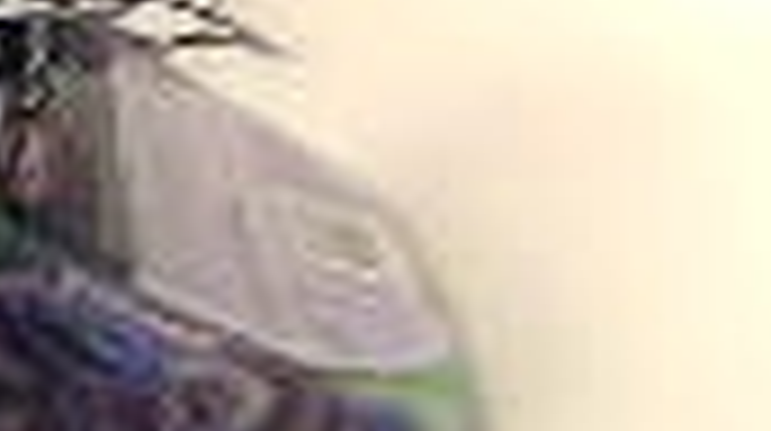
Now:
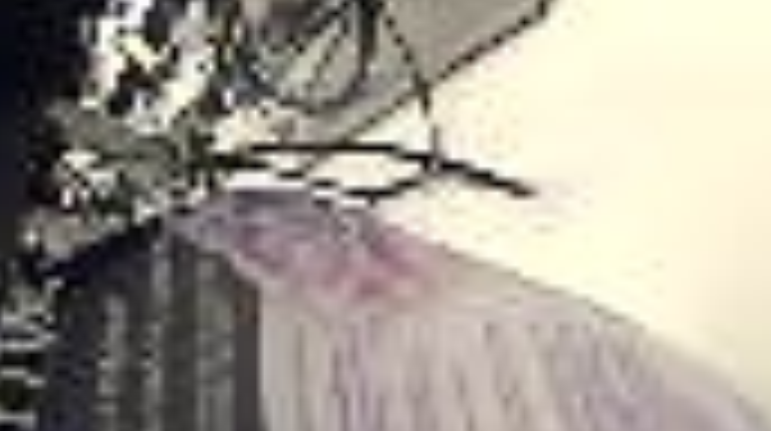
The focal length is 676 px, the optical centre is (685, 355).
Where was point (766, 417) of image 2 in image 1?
[402, 214]
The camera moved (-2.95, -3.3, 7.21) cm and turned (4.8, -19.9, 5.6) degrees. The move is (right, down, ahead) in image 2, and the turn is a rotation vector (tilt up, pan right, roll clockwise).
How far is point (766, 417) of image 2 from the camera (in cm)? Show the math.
Same point in image 1: (402, 214)
Lens distortion: too large to triangulate
Estimated depth: about 13.0 cm
